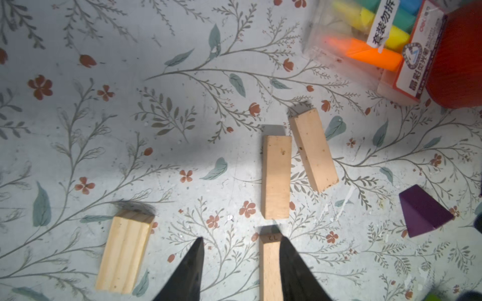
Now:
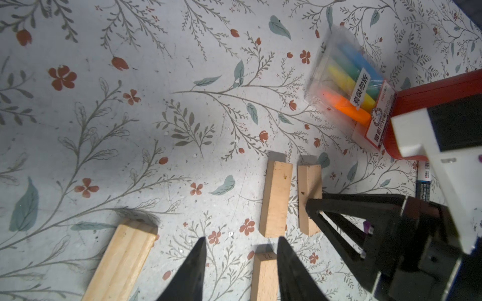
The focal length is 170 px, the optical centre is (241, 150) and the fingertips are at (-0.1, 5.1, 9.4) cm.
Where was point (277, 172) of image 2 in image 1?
[272, 149]
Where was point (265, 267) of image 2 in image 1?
[270, 249]
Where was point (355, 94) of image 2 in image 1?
[374, 31]
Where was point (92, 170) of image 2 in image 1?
[86, 169]
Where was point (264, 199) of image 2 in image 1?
[263, 179]
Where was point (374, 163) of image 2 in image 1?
[414, 120]
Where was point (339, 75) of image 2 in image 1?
[349, 10]
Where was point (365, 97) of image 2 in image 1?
[392, 32]
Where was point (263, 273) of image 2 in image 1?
[268, 256]
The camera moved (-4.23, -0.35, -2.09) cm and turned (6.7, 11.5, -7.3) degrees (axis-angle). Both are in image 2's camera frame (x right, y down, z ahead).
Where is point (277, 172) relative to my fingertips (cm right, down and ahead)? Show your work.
Match in image 1: (272, 149)
Lens distortion: small
With the camera's turn undone = (272, 149) rotated by (-6.7, -11.5, 7.3) degrees = (236, 171)
Disparity in x = 236 - 277 = -41 px
Pixels from centre = 236 - 241 = -5 px
Depth = (focal length × move right - pixels from centre × move ahead) / disparity = (170 × (-4.23) - (-5) × (-2.09)) / (-41) = (-719.1 - 10.45) / (-41) = -729.55 / (-41) = 17.8 cm
Right of the camera = (x - centre x) × depth / focal length = (277 - 241) × 17.8 / 170 = 3.8 cm
Down from the camera = (y - centre y) × depth / focal length = (172 - 150) × 17.8 / 170 = 2.3 cm
From the fingertips = (right, down, depth) - fingertips = (3.8, 2.3, 17.8) - (-0.1, 5.1, 9.4) = (3.9, -2.8, 8.4) cm
Between the fingers? no
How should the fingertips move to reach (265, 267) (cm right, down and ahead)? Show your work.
Match in image 1: (270, 249)
Lens distortion: small
With the camera's turn undone = (270, 249) rotated by (-6.7, -11.5, 7.3) degrees = (222, 278)
Disparity in x = 222 - 265 = -43 px
Pixels from centre = 222 - 241 = -19 px
Depth = (focal length × move right - pixels from centre × move ahead) / disparity = (170 × (-4.23) - (-19) × (-2.09)) / (-43) = (-719.1 - 39.71) / (-43) = -758.81 / (-43) = 17.6 cm
Right of the camera ≈ 2.6 cm
Down from the camera ≈ 11.3 cm
From the fingertips = (right, down, depth) - fingertips = (2.6, 11.3, 17.6) - (-0.1, 5.1, 9.4) = (2.7, 6.2, 8.2) cm
Between the fingers? no
